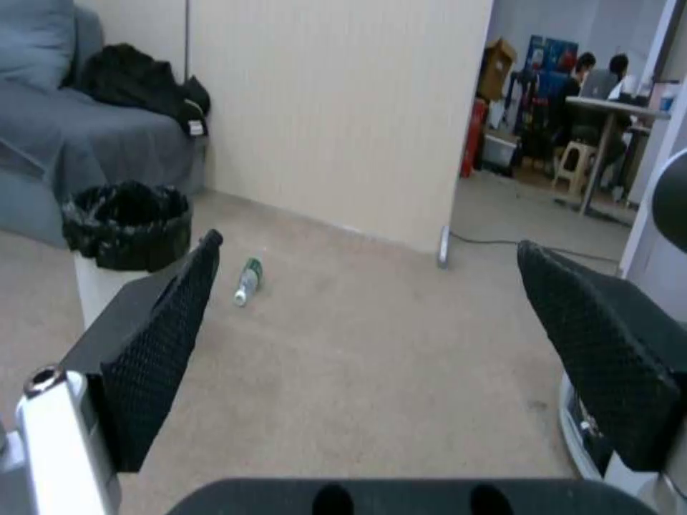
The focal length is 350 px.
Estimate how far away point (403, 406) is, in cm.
80.9
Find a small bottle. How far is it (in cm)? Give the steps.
Pixel: (251, 276)
Edges: (241, 306), (257, 259)
Apparent size = √((257 − 241)² + (306 − 259)²) = 50 px
True size ≈ 13.9 cm
Distance = focal length × true size ÷ apparent size = 350 × 13.9 ÷ 50 = 97.3 cm
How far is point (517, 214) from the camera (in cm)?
263.5
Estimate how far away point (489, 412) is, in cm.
84.1
